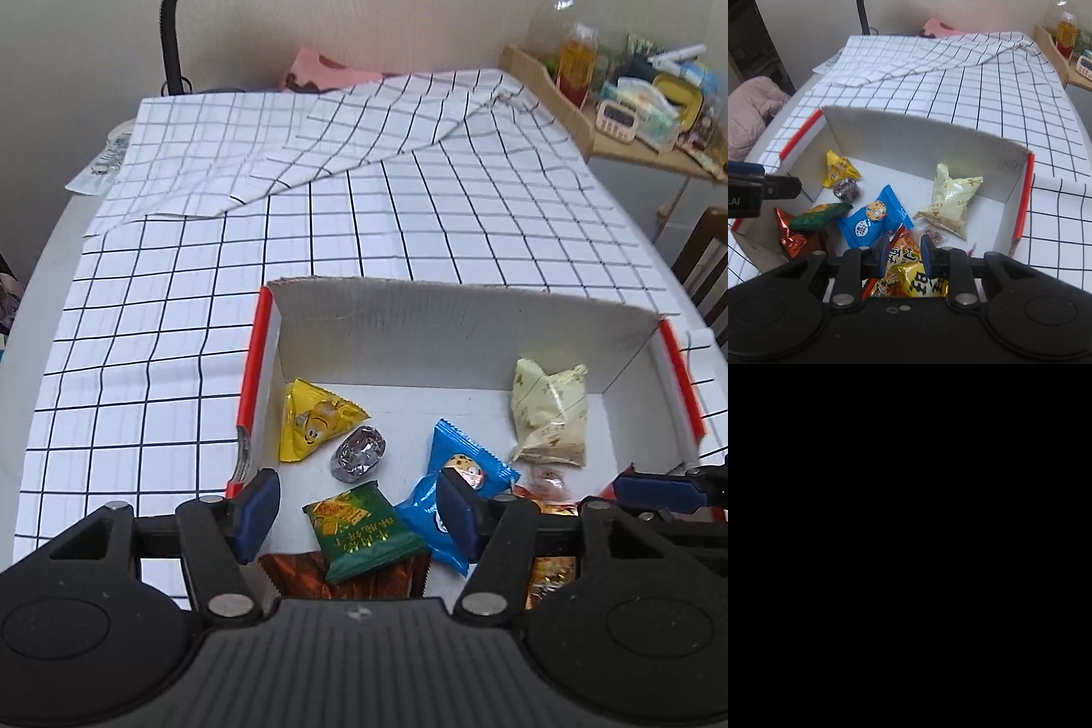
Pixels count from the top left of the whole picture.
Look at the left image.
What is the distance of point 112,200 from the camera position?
47.6cm

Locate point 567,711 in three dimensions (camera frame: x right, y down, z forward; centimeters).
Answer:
(2.5, 4.2, 3.5)

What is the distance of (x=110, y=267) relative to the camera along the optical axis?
15.76 inches

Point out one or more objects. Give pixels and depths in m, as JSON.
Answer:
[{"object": "cluttered wooden shelf", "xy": [646, 106], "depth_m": 0.582}, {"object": "green packet", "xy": [363, 527], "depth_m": 0.225}, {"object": "blue cookie packet", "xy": [423, 498], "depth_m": 0.261}, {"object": "yellow packet", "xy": [314, 420], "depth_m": 0.286}, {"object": "foil-wrapped sweet", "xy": [359, 455], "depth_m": 0.276}, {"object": "cream bag", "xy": [551, 414], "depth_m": 0.282}]

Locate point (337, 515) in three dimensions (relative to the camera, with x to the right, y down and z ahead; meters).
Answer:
(-0.016, 0.090, 0.246)

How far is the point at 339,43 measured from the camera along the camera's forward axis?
667 millimetres

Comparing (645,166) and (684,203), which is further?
(684,203)

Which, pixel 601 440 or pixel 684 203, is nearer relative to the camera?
pixel 601 440

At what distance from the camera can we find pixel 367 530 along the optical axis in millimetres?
221

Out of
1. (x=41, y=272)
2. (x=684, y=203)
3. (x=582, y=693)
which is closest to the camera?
(x=582, y=693)

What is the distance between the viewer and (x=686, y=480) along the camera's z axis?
0.159 metres

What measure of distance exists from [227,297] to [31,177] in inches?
31.25

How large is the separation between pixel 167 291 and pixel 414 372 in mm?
252

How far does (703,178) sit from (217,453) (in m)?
0.992

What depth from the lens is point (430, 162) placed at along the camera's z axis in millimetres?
538

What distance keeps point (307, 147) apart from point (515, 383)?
428 millimetres

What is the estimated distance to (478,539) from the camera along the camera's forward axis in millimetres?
96

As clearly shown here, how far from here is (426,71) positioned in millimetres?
740
